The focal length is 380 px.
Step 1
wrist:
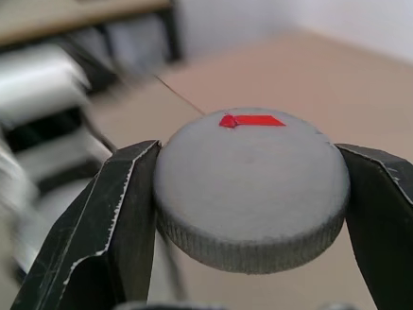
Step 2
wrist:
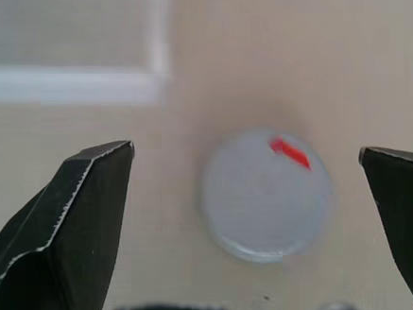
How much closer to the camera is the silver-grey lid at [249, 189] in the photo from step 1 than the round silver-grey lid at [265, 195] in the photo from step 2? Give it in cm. 6.2 cm
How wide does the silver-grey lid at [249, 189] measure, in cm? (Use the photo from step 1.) 4.4 cm
